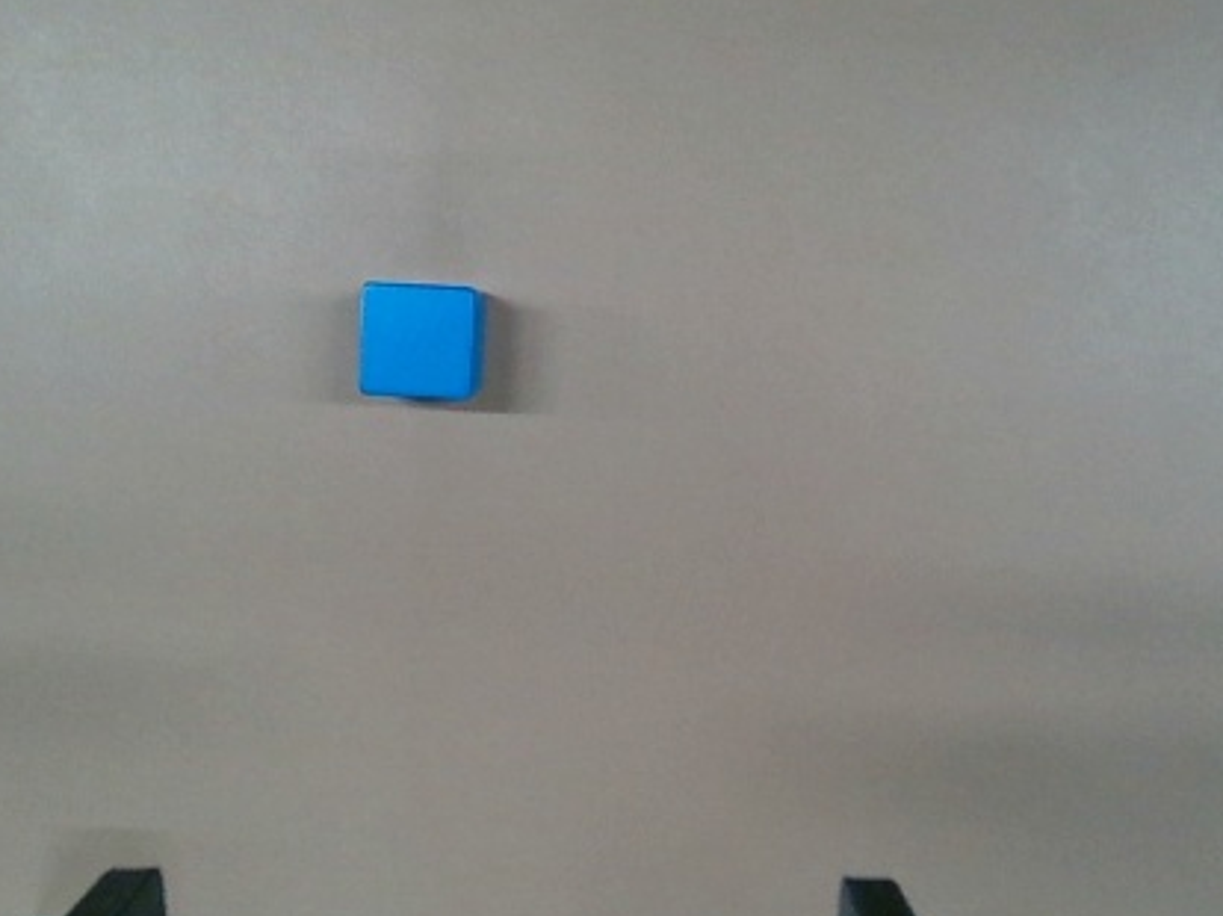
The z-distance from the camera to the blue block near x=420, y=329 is 492 mm.
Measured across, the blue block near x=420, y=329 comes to 52 mm.
